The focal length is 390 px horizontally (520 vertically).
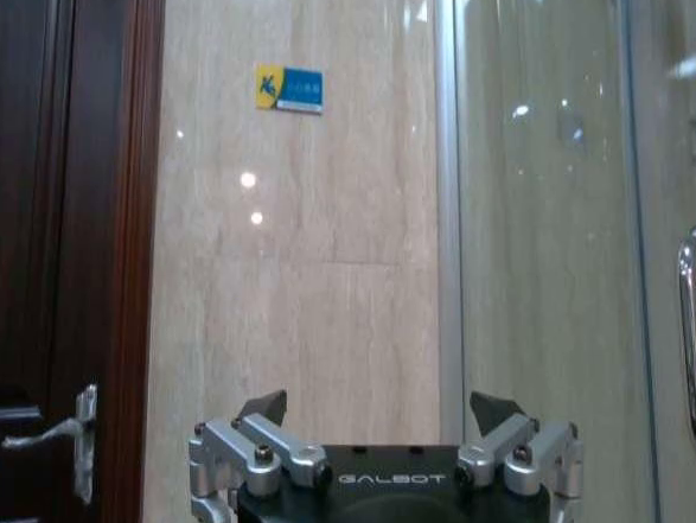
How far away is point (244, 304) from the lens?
2.635 feet

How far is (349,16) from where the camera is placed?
0.897 m

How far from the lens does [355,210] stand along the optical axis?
0.848 metres

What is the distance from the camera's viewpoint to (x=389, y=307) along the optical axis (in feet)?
2.722

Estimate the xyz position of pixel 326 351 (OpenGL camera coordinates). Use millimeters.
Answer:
(-43, -141, -805)

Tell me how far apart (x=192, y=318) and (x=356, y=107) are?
494mm

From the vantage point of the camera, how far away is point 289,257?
2.696 feet

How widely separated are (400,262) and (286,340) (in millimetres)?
274

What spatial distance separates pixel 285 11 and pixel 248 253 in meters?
0.410

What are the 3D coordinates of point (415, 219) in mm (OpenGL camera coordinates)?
(152, 69, -859)

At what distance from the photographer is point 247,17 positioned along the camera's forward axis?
0.853 metres

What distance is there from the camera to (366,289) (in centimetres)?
82.9

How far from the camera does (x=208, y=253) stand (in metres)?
0.818

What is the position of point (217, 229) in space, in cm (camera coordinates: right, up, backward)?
(-27.5, 5.1, -82.9)

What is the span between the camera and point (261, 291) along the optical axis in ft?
2.653

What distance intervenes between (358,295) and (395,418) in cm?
20.8

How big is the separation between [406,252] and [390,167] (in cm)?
14.7

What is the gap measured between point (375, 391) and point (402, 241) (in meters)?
0.251
